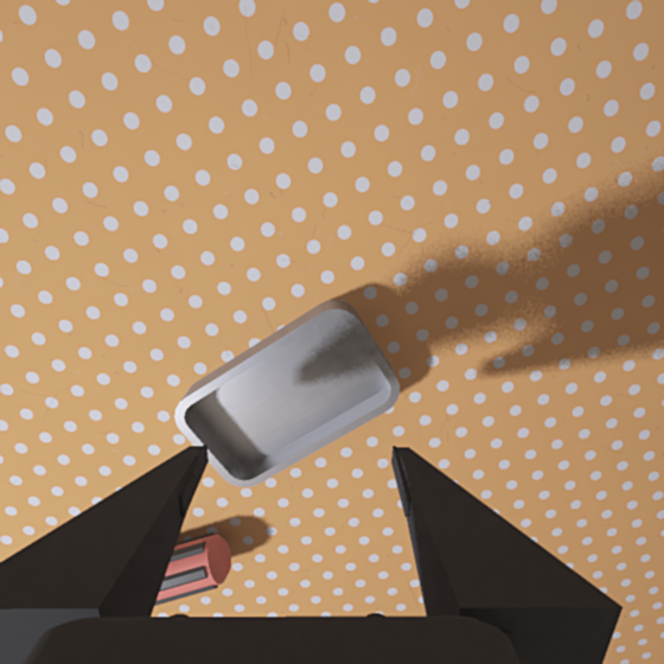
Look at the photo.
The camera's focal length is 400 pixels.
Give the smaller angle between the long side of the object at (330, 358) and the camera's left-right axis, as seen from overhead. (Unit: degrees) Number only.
33

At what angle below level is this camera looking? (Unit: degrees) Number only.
71

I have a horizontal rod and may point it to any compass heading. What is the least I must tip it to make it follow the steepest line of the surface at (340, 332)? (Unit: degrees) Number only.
0

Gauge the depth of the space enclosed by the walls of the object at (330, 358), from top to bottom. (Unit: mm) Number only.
11

